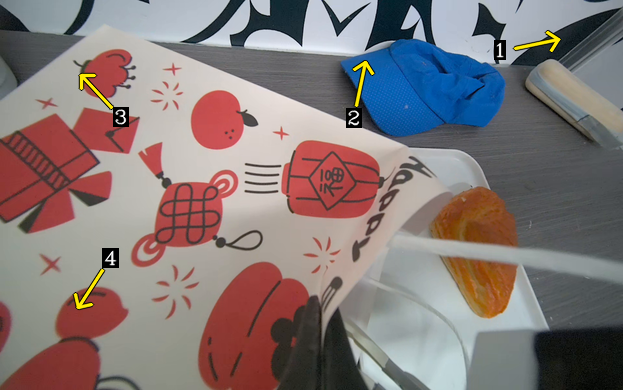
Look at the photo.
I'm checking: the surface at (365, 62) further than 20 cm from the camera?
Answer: Yes.
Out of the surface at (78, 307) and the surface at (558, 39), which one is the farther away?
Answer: The surface at (558, 39), it's more distant.
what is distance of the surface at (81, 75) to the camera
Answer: Looks like 16 cm.
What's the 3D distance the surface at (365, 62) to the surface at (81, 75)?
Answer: It comes to 32 cm.
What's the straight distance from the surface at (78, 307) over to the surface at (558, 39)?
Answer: roughly 84 cm
